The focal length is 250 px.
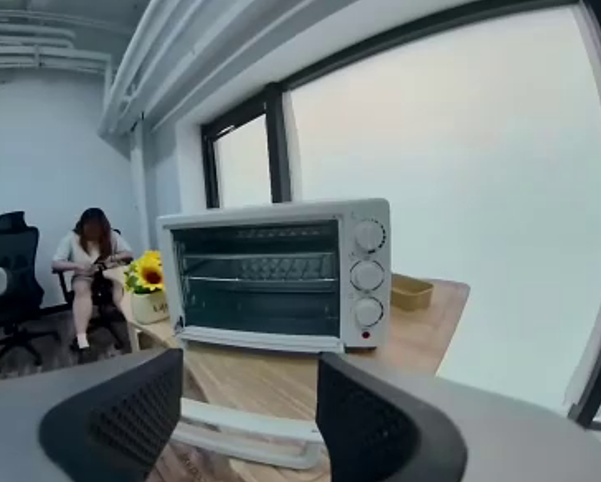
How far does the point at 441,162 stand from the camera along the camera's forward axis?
986mm

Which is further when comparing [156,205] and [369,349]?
[156,205]

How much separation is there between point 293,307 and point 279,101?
1380 mm

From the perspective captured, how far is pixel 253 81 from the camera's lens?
1.34 metres

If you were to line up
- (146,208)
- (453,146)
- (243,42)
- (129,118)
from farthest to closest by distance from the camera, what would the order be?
1. (146,208)
2. (129,118)
3. (243,42)
4. (453,146)

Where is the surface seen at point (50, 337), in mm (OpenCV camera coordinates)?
(-2016, 858, 1356)

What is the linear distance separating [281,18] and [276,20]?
0.04 meters

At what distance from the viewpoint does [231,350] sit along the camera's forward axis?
44.3cm

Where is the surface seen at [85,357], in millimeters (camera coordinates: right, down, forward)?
(-1451, 853, 1244)

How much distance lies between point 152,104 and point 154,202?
990 mm

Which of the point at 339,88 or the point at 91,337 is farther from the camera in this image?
the point at 91,337

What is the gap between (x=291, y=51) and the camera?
106.2 centimetres

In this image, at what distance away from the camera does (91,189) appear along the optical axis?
1.98 metres

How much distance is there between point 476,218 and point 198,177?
6.503 ft

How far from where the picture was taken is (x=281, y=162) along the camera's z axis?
1.46m

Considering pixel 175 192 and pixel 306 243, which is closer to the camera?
pixel 306 243

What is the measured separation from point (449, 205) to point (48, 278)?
3.20 m

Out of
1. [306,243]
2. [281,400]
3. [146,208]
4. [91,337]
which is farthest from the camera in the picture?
[146,208]

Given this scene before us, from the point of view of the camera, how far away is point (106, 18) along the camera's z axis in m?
1.49

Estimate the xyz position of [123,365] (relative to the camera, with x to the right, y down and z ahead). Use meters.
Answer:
(-0.064, 0.048, 0.072)

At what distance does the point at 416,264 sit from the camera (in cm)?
113.7

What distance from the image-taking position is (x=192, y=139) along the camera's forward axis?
6.313ft

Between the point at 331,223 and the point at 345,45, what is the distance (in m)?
1.16
